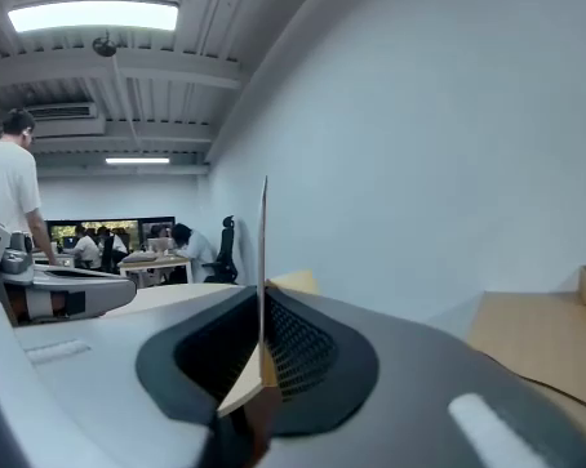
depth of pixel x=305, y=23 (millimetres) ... 945
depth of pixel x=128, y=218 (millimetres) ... 3493
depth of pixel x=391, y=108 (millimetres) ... 759
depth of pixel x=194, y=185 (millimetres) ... 4275
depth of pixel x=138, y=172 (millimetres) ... 3246
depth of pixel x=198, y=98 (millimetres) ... 2149
